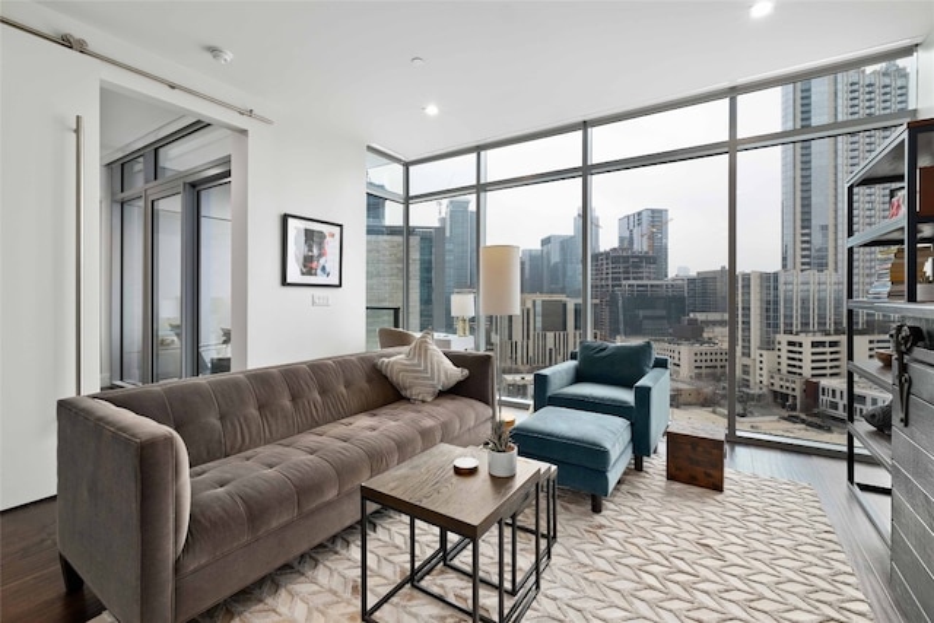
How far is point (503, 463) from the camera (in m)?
1.559
